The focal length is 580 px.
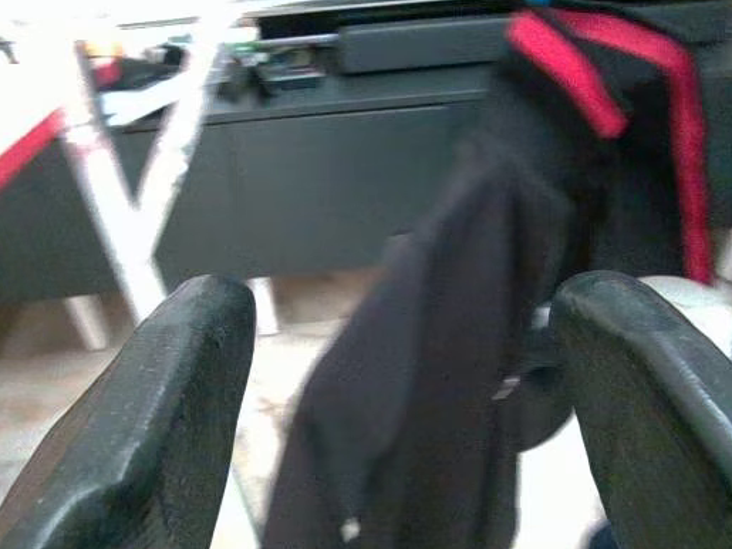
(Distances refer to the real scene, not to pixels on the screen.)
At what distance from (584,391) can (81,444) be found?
7.1 cm

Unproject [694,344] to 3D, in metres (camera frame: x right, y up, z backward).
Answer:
(0.040, -0.009, -0.070)

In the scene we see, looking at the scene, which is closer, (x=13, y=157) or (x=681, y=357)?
(x=681, y=357)

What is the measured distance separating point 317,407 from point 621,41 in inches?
10.83

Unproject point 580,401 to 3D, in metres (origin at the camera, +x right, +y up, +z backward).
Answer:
(0.034, -0.020, -0.092)

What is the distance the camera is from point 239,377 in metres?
0.094

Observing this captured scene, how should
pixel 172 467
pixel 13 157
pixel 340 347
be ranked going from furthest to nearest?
1. pixel 13 157
2. pixel 340 347
3. pixel 172 467

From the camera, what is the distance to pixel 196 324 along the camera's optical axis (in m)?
0.077

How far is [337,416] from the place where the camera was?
0.274 m

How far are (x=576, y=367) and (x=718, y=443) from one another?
33mm

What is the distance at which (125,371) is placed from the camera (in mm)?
67

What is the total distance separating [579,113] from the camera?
0.304m

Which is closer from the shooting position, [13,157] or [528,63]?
[528,63]

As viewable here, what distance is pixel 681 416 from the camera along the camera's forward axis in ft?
0.209

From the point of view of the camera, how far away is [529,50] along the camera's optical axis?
0.299 m

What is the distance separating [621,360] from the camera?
0.076 m

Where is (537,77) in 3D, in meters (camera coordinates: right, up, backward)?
(0.091, 0.105, -0.304)

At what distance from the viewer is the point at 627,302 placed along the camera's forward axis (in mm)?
82

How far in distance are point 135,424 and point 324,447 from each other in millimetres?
223

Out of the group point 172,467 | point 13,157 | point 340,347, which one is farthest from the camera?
point 13,157

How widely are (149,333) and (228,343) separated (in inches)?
0.50

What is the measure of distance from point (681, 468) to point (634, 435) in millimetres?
10
